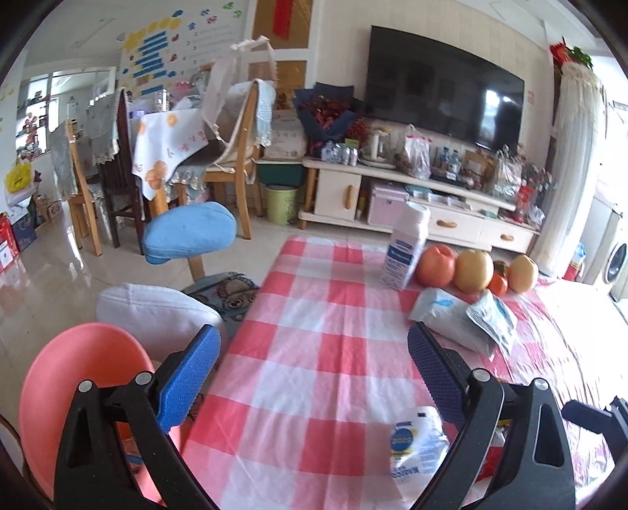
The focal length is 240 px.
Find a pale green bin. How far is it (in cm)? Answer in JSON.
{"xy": [280, 203], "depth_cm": 149.5}
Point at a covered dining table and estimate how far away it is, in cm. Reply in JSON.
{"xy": [164, 153], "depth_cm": 92.0}
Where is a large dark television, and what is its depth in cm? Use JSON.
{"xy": [443, 82], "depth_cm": 109.6}
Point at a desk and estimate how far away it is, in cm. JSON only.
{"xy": [314, 353], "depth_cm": 26.0}
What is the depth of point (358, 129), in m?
1.34
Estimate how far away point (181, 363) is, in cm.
7.3
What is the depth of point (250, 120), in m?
1.02
